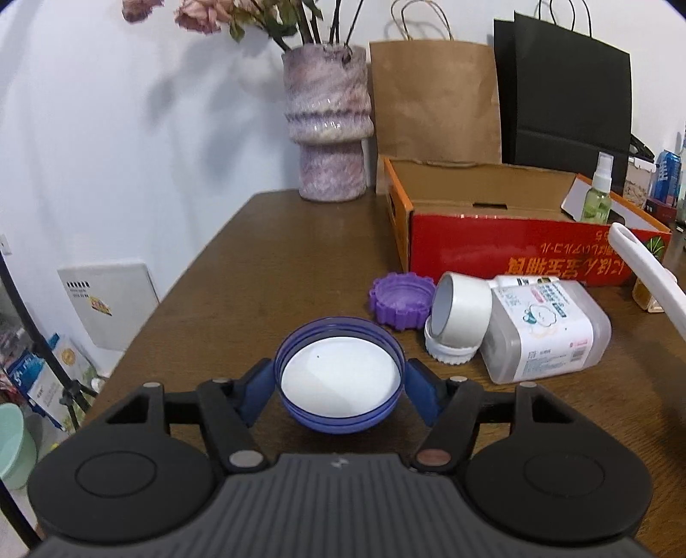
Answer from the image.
Q: Check the photo: how much farther is the brown table at pixel (266, 258) than the purple lid at pixel (401, 301)? Reply in plain English.
A: Just about 11.1 cm.
Q: Which sits further from the lens, the vase at pixel (328, 129) or the box at pixel (515, 232)? Reply in plain English.
A: I'd go with the vase.
Q: If you measured from the camera, would the point at (258, 139) or the tape roll at pixel (461, 309) be closer? Reply in plain English.
A: The tape roll at pixel (461, 309) is closest.
Q: From the camera's point of view, is the point at (211, 317) or the point at (336, 18) farther away? Reply in plain English.
A: The point at (336, 18) is further.
Q: What distance is there between the box at pixel (515, 232) and the vase at pixel (328, 129)? Reply in plain English.
A: It's about 29.5 cm.
